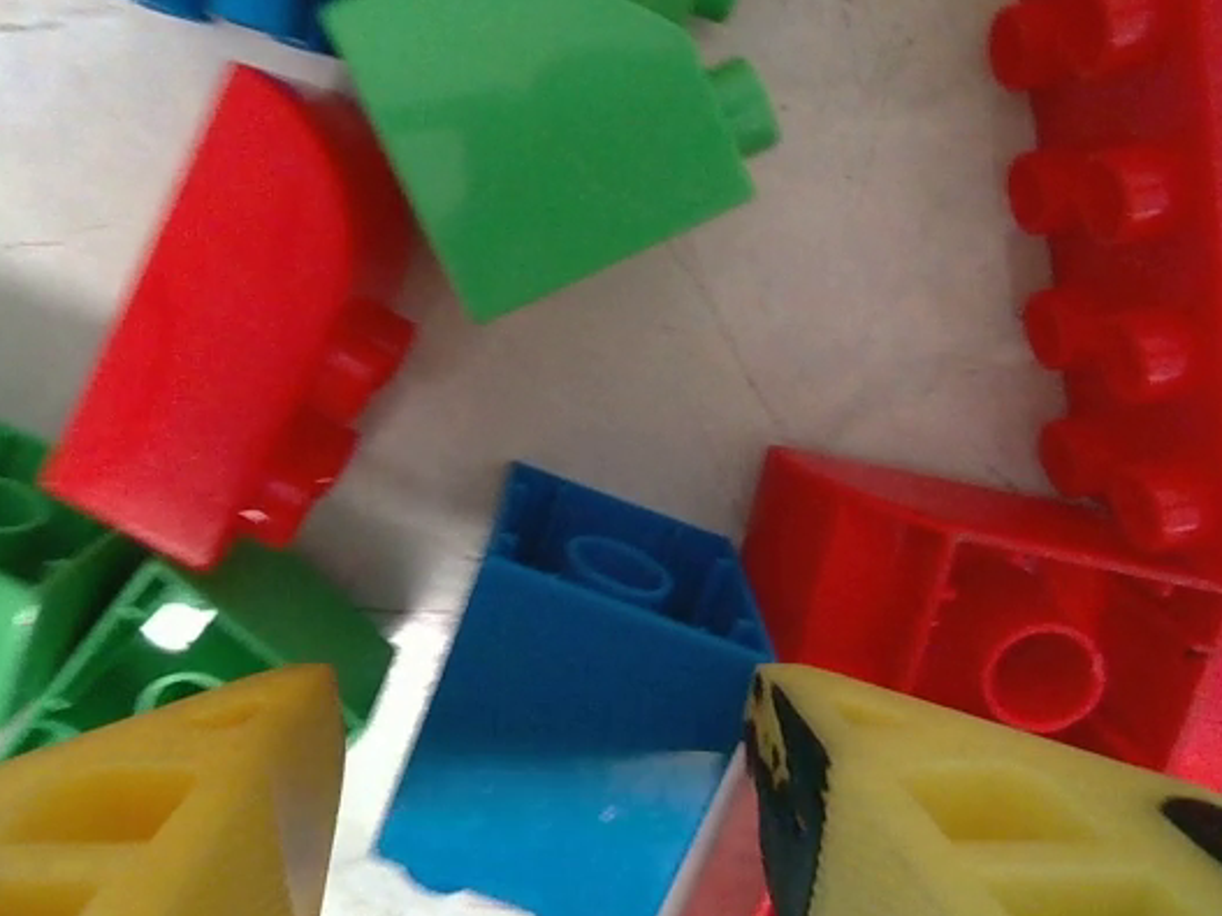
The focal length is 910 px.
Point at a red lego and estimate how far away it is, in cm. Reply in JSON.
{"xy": [256, 337], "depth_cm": 8.7}
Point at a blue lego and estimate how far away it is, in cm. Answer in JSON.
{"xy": [580, 731], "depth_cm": 9.3}
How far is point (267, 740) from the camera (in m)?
0.074
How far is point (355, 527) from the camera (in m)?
0.125
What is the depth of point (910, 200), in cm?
11.1
